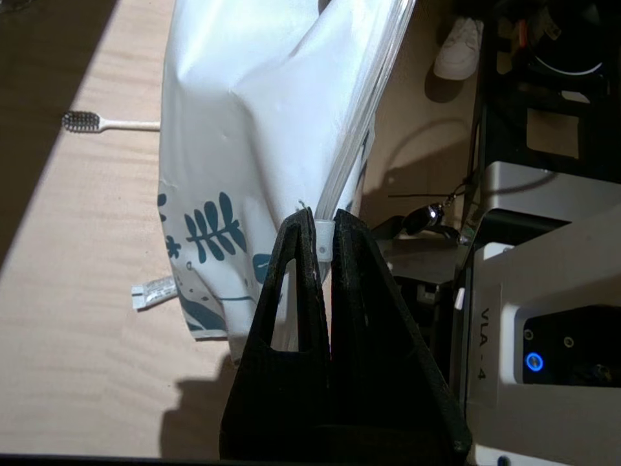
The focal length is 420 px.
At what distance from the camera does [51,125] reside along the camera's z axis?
0.868 feet

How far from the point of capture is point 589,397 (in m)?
0.242

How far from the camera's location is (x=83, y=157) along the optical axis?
262 mm

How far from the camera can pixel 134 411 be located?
0.735ft

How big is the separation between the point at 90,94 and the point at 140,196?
0.082 meters

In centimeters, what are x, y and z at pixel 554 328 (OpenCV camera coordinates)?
(22.4, 8.8, 40.0)

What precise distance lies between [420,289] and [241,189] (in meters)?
0.752

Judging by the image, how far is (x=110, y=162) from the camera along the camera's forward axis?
26.5 centimetres

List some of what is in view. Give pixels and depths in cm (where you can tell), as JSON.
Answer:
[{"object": "clear zip slider", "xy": [324, 233]}, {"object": "bag", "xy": [251, 129], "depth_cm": 13.9}, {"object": "small toothpaste sachet", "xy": [154, 293], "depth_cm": 23.6}]

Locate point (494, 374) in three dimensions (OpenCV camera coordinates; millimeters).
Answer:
(145, 112, 341)

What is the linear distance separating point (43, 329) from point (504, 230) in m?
0.387

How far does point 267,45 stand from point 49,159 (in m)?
0.186

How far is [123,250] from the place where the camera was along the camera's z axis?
0.250m

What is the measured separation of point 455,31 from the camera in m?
1.078

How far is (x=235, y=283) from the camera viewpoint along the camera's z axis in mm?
174

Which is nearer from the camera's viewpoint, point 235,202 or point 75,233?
point 235,202

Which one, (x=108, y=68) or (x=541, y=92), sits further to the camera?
(x=541, y=92)

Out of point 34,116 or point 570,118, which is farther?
point 570,118
